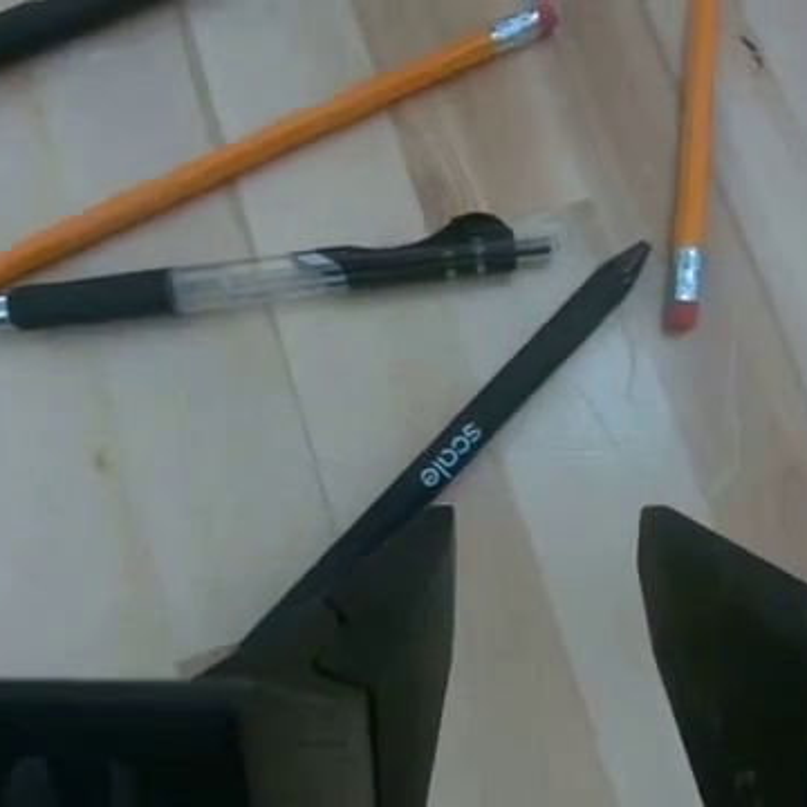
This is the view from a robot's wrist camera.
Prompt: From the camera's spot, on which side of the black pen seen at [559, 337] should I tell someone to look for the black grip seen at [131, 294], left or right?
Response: Left.

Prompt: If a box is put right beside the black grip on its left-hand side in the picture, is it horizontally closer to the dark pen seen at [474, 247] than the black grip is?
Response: No.

